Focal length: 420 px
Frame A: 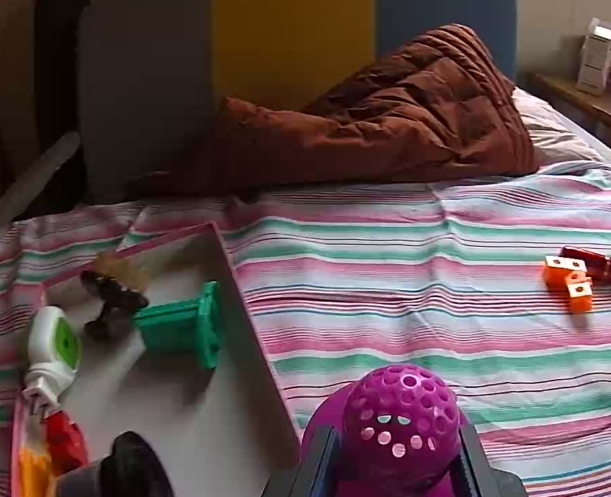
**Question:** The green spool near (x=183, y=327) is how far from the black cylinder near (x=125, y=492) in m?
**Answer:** about 0.133 meters

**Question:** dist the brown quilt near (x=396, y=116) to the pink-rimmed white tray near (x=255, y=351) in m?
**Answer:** about 0.374 meters

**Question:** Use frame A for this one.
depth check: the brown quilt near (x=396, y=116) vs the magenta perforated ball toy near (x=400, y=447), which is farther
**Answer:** the brown quilt

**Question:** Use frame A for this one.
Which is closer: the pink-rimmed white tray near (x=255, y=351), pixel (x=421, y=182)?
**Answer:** the pink-rimmed white tray near (x=255, y=351)

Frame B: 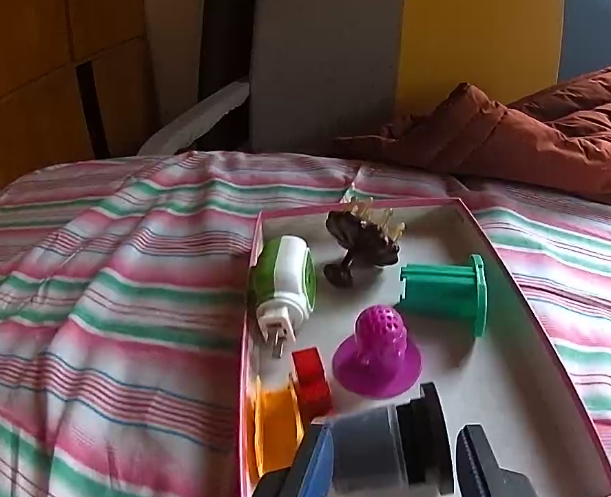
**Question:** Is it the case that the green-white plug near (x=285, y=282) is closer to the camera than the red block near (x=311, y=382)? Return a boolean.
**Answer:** false

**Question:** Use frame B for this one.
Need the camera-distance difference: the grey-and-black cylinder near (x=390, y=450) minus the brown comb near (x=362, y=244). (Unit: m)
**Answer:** about -0.145 meters

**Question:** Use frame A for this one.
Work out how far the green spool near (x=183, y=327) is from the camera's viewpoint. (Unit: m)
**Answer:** about 0.285 meters

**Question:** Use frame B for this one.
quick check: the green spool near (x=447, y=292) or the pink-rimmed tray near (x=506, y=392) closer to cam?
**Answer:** the pink-rimmed tray

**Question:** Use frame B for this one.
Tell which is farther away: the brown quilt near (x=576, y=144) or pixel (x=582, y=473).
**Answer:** the brown quilt near (x=576, y=144)

